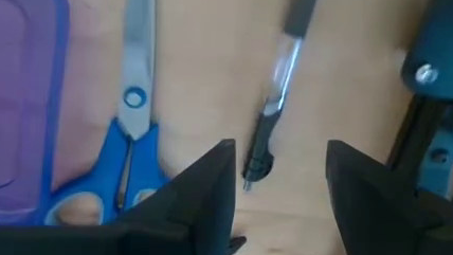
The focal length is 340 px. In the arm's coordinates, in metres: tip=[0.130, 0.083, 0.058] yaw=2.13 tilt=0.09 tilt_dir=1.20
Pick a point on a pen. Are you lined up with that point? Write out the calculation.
Pen: at (285, 62)
Where the gripper would land: (264, 76)
Offset right in the image ≈ 0.010 m
Offset up in the image ≈ 0.007 m
Image right, in the arm's axes = (cos(yaw), sin(yaw)) = (cos(2.13), sin(2.13)) = (-0.531, 0.848)
Image up, in the arm's axes = (-sin(yaw), cos(yaw)) = (-0.848, -0.531)
Move = offset right * image right + offset up * image up = 0.010 * (-0.531, 0.848) + 0.007 * (-0.848, -0.531) = (-0.011, 0.005) m
Goal = tip + move = (0.130, 0.083) + (-0.011, 0.005) = (0.119, 0.088) m
Distance to move = sqrt((-0.011)^2 + 0.005^2) = 0.012 m
Lined up (within 0.02 m)? 0.012 < 0.02, so yes
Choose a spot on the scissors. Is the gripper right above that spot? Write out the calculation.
Scissors: at (132, 120)
Where the gripper would land: (264, 76)
Offset right in the image ≈ -0.067 m
Offset up in the image ≈ -0.022 m
Image right, in the arm's axes = (cos(yaw), sin(yaw)) = (cos(2.13), sin(2.13)) = (-0.531, 0.848)
Image up, in the arm's axes = (-sin(yaw), cos(yaw)) = (-0.848, -0.531)
Move = offset right * image right + offset up * image up = -0.067 * (-0.531, 0.848) + (-0.022) * (-0.848, -0.531) = (0.054, -0.045) m
Goal = tip + move = (0.130, 0.083) + (0.054, -0.045) = (0.184, 0.038) m
Distance to move = sqrt(0.054^2 + (-0.045)^2) = 0.070 m
Lined up (within 0.02 m)? 0.070 >= 0.02, so no
